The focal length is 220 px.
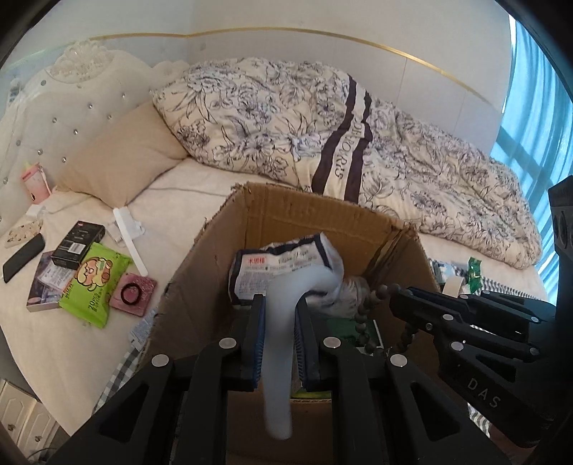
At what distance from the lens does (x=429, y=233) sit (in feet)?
1.585

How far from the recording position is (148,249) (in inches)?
13.71

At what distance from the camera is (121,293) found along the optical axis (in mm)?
272

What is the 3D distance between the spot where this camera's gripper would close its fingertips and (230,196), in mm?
133

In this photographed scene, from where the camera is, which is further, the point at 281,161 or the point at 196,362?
the point at 281,161

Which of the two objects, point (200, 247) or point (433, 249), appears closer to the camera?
point (200, 247)

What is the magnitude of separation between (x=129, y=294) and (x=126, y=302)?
1.5 centimetres

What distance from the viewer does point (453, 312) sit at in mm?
93

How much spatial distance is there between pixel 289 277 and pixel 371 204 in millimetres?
444

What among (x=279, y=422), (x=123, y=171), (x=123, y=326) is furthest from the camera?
(x=123, y=171)

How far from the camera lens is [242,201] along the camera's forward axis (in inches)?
9.51

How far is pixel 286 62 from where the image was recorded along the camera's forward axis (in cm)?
66.7

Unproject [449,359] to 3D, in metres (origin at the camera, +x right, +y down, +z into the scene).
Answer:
(0.077, 0.051, 0.066)

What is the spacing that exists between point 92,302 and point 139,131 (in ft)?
1.748

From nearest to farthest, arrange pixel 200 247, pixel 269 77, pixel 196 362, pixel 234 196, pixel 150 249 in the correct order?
pixel 196 362 < pixel 200 247 < pixel 234 196 < pixel 150 249 < pixel 269 77

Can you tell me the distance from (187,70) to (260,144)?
1.586 feet

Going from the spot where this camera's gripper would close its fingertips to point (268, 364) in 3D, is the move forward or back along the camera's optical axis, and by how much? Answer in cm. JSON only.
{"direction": "back", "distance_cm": 2.2}

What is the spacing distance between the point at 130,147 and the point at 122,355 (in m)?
0.541

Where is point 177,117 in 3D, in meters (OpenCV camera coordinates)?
(-0.299, -0.384, 0.529)

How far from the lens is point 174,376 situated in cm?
6.3

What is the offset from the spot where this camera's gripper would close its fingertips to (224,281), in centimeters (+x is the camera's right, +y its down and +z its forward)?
(-6.0, 0.6, 11.5)

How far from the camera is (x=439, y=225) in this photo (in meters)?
0.458

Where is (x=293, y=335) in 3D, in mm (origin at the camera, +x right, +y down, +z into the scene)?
(8, 47, 109)

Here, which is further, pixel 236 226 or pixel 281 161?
pixel 281 161

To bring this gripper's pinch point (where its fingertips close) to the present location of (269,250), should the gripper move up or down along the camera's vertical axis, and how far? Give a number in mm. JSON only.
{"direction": "up", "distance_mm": 29}

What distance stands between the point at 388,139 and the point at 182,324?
34.67 inches

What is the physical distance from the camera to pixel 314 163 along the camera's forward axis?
0.505 metres
